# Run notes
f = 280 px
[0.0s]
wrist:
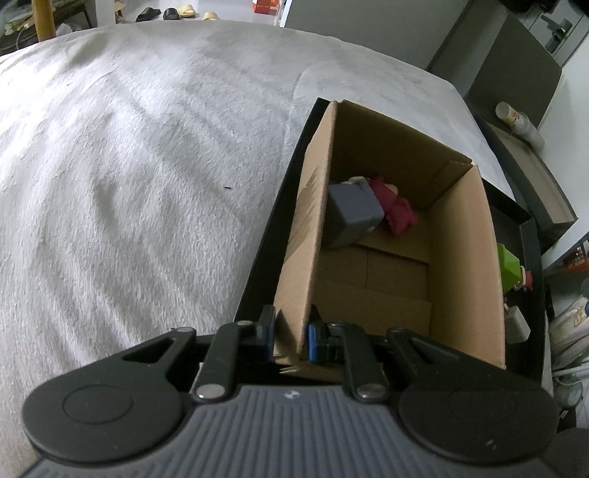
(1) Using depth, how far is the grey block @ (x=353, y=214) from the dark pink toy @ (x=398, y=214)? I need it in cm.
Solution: 6 centimetres.
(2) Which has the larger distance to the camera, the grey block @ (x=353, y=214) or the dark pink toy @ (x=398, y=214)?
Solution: The dark pink toy.
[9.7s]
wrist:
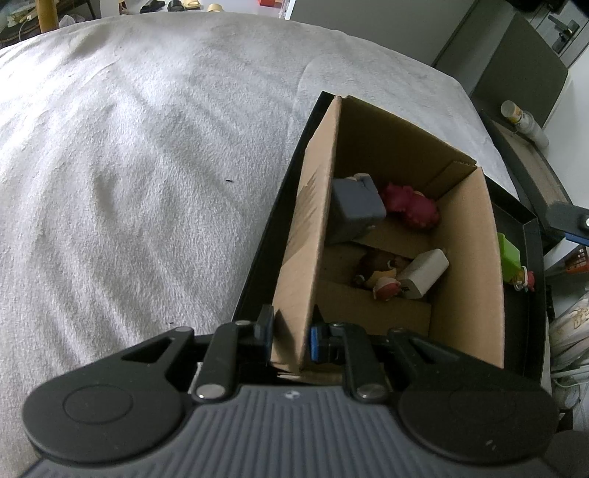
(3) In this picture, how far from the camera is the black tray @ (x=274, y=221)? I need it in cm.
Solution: 21 centimetres.
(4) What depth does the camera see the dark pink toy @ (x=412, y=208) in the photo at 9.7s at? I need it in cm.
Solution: 22 centimetres.
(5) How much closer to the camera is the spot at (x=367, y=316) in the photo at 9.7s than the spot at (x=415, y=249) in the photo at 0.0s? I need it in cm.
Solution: 4 centimetres.
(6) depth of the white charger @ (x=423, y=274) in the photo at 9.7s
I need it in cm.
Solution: 19 centimetres.
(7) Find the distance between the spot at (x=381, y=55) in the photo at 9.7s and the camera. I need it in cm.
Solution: 41 centimetres.
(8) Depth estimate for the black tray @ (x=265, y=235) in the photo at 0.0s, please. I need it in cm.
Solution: 21 centimetres.
